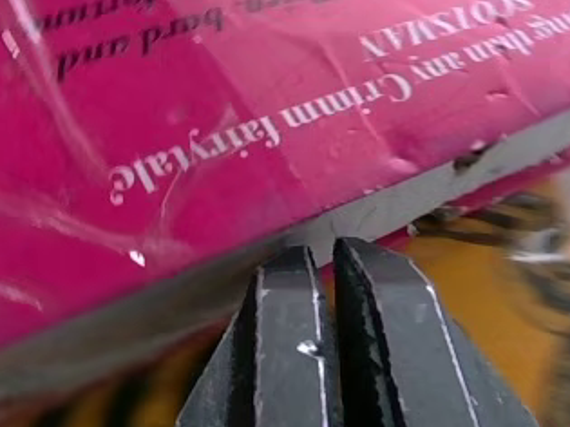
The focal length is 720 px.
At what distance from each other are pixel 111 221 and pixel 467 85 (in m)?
0.058

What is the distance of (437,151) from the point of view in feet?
0.338

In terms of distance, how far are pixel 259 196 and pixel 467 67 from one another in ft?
0.140

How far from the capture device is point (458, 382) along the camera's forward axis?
70 mm

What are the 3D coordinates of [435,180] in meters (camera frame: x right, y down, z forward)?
(0.022, -0.005, 0.107)

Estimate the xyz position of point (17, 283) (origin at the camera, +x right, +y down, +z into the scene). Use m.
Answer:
(-0.030, 0.008, 0.079)

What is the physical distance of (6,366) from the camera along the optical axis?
8.0 centimetres

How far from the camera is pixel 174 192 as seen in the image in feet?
0.294

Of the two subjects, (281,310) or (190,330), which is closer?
(281,310)

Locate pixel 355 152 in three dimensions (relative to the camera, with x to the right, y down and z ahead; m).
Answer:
(0.009, -0.008, 0.097)

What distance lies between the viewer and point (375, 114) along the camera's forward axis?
10.1 centimetres

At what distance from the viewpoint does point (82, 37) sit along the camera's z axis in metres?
0.097

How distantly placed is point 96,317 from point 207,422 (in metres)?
0.024

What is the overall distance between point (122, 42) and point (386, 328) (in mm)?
54

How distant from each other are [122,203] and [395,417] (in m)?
0.042

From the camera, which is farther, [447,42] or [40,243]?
[447,42]

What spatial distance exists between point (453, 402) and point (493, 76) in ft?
0.200

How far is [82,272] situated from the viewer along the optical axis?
0.083m

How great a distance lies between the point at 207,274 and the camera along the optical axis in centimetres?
9.0

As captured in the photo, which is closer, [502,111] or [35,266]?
[35,266]

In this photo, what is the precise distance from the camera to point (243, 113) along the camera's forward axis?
0.096 metres
